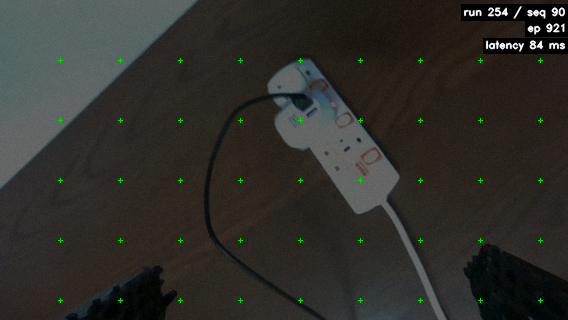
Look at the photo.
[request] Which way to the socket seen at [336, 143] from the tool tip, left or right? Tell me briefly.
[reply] Right, I think.
